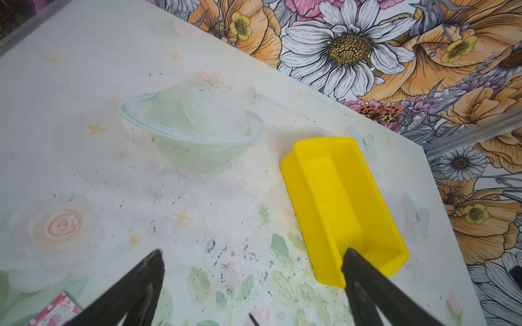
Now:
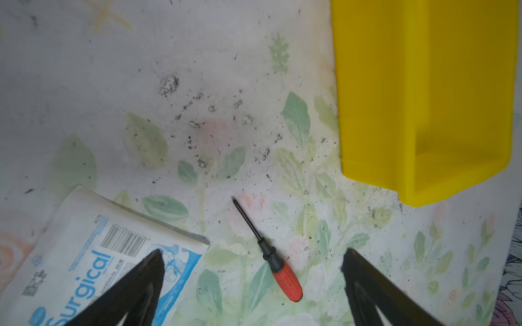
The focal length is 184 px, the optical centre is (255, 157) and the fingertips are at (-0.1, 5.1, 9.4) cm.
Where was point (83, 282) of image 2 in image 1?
out of view
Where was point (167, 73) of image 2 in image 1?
[209, 239]
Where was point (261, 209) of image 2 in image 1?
[268, 320]
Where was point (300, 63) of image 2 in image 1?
[275, 215]
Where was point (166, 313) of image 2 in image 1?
out of view
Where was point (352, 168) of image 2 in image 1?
[320, 276]
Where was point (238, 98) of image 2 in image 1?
[246, 244]
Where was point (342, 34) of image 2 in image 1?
[294, 198]
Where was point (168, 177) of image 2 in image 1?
[210, 305]
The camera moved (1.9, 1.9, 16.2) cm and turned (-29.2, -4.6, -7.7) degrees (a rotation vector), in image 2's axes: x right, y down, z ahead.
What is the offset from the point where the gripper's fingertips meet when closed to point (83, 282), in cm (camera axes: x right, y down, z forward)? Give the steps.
Match in image 1: out of view, so can't triangulate
Depth ~ 13.2 cm
Right of the camera ~ -12.4 cm
Down from the camera ~ 8.5 cm
From the fingertips = (right, down, depth) - fingertips = (-12.4, 8.5, 13.2) - (-0.1, 5.1, 9.4) = (-12.3, 3.4, 3.8) cm
Is that point where the fingertips would close? no
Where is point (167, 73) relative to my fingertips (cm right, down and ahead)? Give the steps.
Match in image 1: (209, 239)
Lens distortion: small, but non-square pixels can throw off triangulation
Depth ~ 14.6 cm
Right of the camera ~ -7.0 cm
Down from the camera ~ -6.2 cm
From the fingertips = (right, down, depth) - fingertips = (-7.0, -6.2, 14.6) - (-0.1, 5.1, 9.4) = (-6.9, -11.3, 5.2) cm
Is that point where the fingertips would close? no
